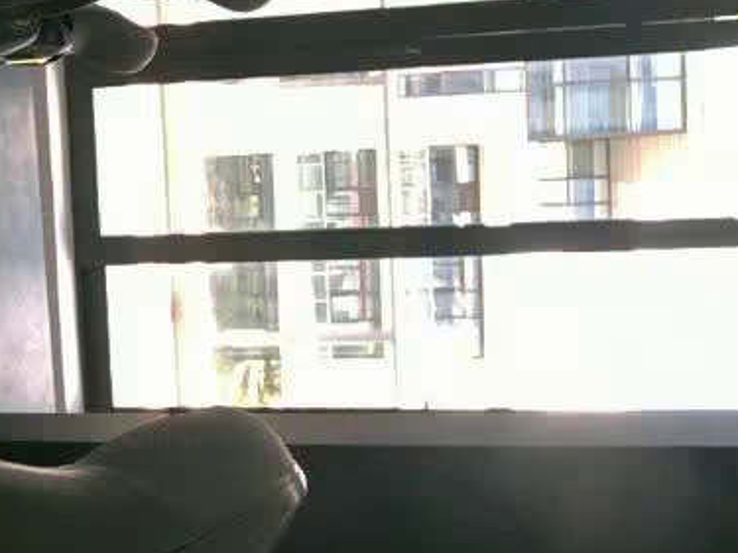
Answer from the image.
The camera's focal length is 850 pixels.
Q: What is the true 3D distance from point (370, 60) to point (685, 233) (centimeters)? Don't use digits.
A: eighty-two centimetres
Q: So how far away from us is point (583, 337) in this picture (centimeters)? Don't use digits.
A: two hundred thirteen centimetres
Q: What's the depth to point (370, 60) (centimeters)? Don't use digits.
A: two hundred seven centimetres
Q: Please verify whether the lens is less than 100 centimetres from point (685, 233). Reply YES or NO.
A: NO
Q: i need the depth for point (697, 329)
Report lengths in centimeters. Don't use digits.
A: two hundred nine centimetres
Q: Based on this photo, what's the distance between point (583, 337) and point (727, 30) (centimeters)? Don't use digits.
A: seventy-five centimetres
